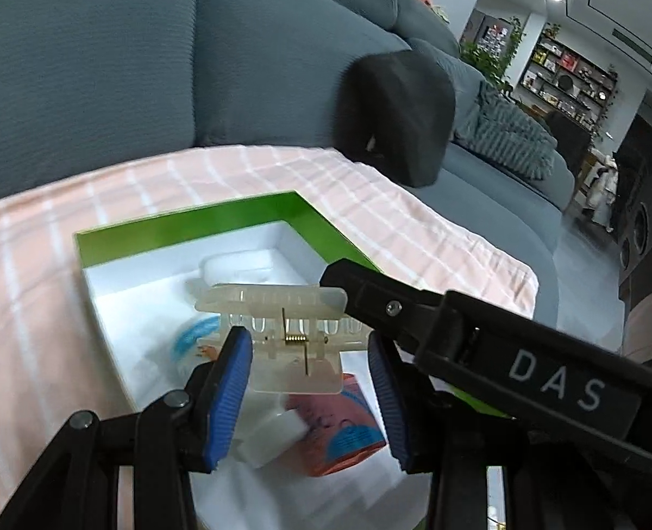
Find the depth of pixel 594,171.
2.276 m.

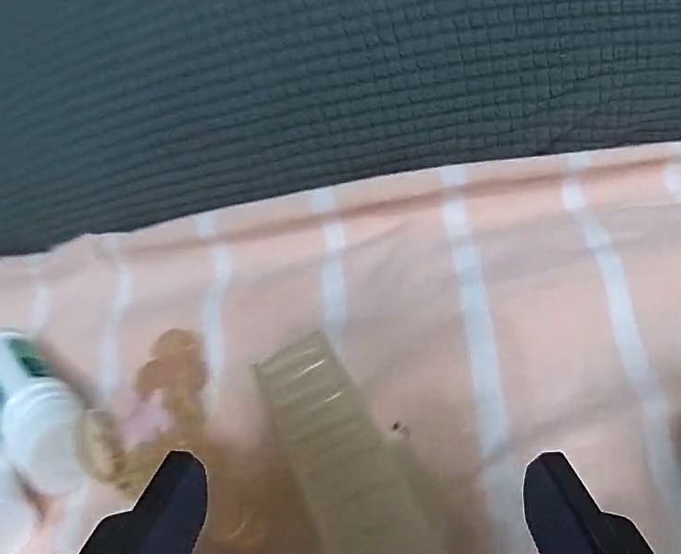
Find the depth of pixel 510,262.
0.215 m.

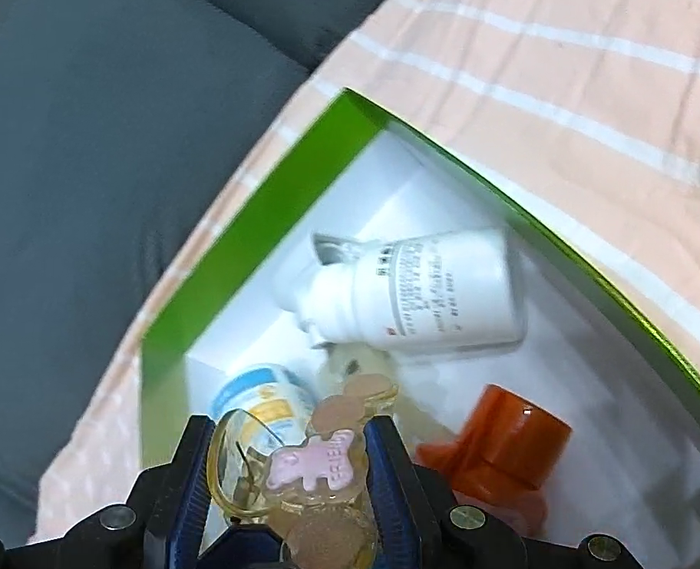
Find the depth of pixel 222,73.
0.395 m.

